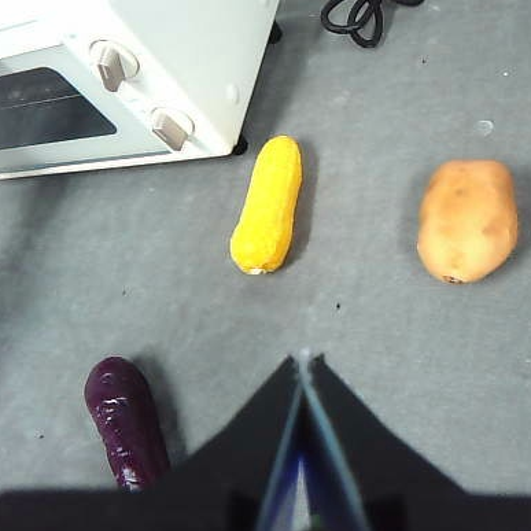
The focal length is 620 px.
Question: Could you say whether the brown-orange potato at (x=468, y=218) or the yellow corn cob at (x=266, y=205) is closer to the end effector tips? Reply in plain English.
Answer: If you compare the brown-orange potato at (x=468, y=218) and the yellow corn cob at (x=266, y=205), the one nearest the gripper jaws is the brown-orange potato.

Question: Give the straight-line distance between the cream-white oven at (x=92, y=33) and the tool tip. Reply in plain English.
Answer: Distance from the claw tips to the cream-white oven at (x=92, y=33) is estimated at 390 millimetres.

Question: Tell me the sideways offset of the purple eggplant at (x=124, y=420) relative to the end effector. Reply in plain English.
Answer: The side offset from the fingertips to the purple eggplant at (x=124, y=420) works out to 133 millimetres to the left.

Question: Along the tool's up/down axis, how far is the purple eggplant at (x=124, y=420) from the gripper's pointing line? Reply in plain English.
Answer: In the eye-in-hand camera, the up/down gap between the gripper's aim and the purple eggplant at (x=124, y=420) is 206 millimetres down.

Question: Estimate the camera's range to the purple eggplant at (x=124, y=420). Reply in plain English.
Answer: Along the camera's viewing axis, the purple eggplant at (x=124, y=420) is 450 millimetres out.

